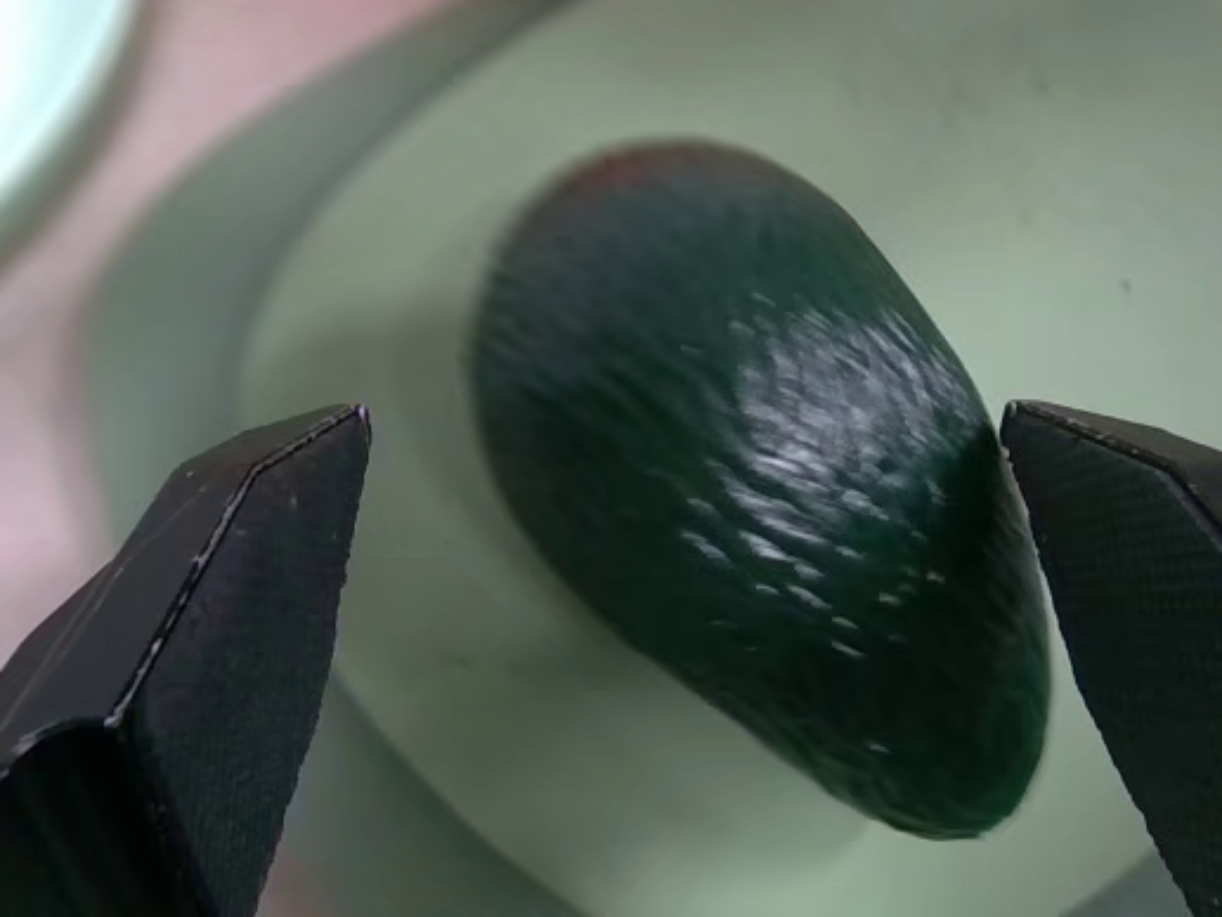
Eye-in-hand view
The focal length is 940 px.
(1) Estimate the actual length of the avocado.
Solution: About 85 millimeters
